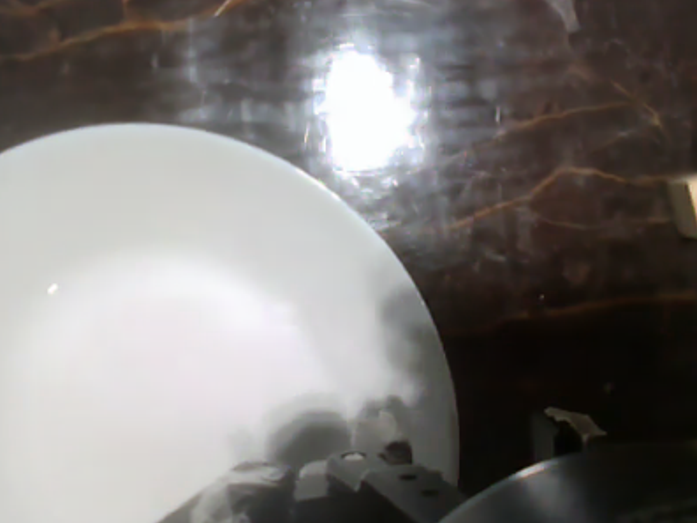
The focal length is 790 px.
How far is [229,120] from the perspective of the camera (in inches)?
11.20

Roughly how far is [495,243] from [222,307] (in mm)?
99

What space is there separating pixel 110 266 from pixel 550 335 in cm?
15.7

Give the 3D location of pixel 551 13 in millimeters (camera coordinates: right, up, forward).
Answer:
(70, 86, 278)

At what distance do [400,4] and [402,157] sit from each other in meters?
0.053

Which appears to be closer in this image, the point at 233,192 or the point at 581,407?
the point at 233,192

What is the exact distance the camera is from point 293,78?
0.283 m

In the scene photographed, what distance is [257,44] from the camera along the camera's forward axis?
283 mm

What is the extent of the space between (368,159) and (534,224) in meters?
0.063

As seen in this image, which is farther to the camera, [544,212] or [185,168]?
[544,212]

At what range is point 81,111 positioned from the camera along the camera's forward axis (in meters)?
0.286

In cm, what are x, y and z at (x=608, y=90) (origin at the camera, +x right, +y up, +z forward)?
(9.0, 5.9, 27.8)

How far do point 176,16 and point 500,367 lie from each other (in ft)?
0.558

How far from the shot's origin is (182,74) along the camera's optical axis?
0.933 feet

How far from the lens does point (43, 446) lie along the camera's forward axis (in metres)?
0.283

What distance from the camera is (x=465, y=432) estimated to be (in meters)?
0.287

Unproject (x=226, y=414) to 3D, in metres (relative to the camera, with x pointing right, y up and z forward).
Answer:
(-0.043, -0.054, 0.282)

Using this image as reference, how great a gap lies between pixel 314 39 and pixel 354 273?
0.284 ft

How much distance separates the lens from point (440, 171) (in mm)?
282

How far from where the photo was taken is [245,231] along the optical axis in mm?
269
